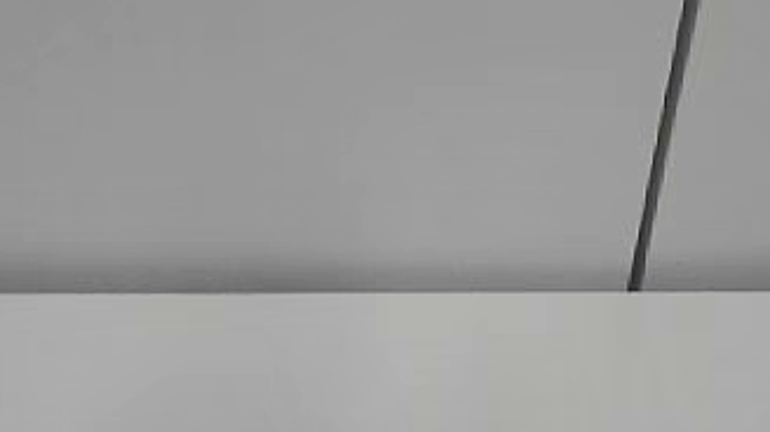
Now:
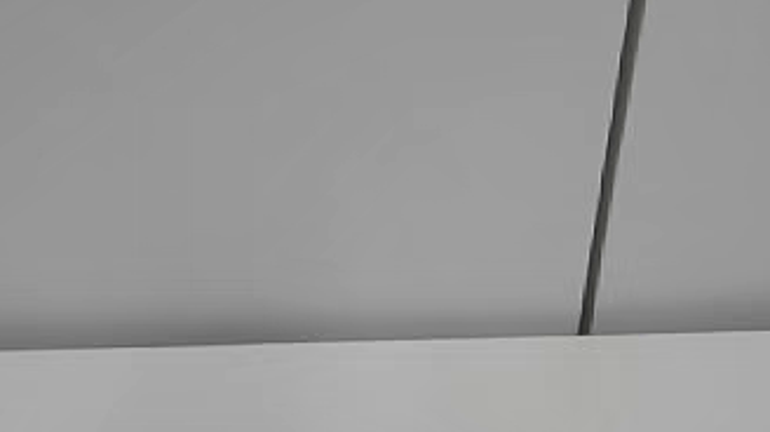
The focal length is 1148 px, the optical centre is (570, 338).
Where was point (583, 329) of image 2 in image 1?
[634, 285]
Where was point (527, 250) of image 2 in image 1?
[577, 200]
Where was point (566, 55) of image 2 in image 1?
out of view
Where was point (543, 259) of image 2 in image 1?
[594, 210]
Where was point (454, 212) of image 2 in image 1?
[502, 158]
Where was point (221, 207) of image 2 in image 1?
[260, 147]
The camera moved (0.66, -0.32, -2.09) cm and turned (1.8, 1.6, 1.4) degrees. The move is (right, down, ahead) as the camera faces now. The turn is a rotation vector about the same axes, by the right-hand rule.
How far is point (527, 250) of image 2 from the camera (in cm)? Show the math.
In image 1: (577, 200)
Lens distortion: small
With the camera's turn undone = (577, 200) rotated by (-1.8, -1.6, -1.4) degrees = (542, 237)
Parallax in x = 542 − 527 = 15 px
Pixels from centre = 542 − 570 = -28 px
Depth = (focal length × move right − pixels from centre × move ahead) / parallax = (1148 × 0.66 − (-28) × (-2.09)) / 15 = (757.68 − 58.52) / 15 = 699.16 / 15 = 46.6 cm
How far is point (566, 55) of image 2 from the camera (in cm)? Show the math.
In image 1: out of view, so can't triangulate
Depth ≈ 40.1 cm
